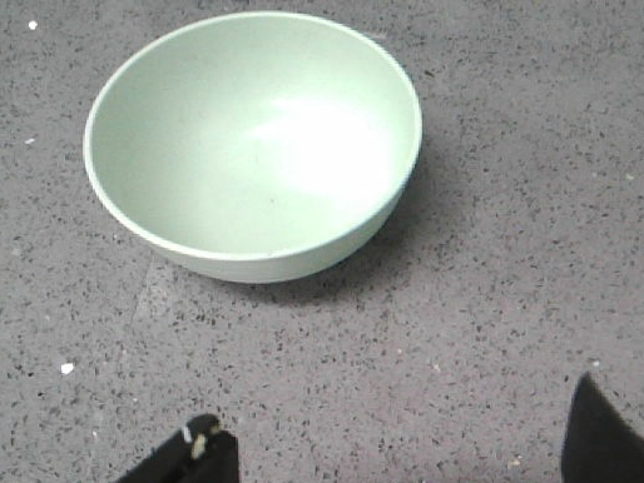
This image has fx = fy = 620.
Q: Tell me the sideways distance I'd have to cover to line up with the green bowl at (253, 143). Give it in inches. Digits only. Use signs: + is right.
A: -2.8
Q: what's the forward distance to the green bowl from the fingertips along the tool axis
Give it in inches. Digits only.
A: 8.6
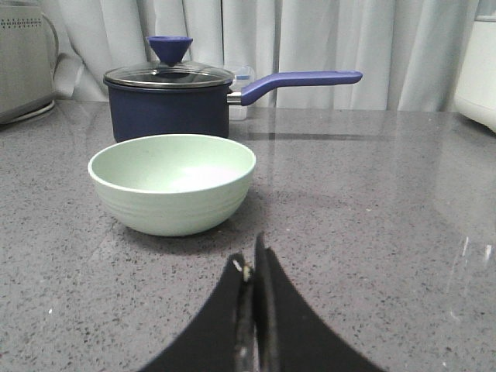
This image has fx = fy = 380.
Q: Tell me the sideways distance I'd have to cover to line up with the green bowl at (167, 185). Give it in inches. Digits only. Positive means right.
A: -3.2
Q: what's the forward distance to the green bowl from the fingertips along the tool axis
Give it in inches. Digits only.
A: 9.8
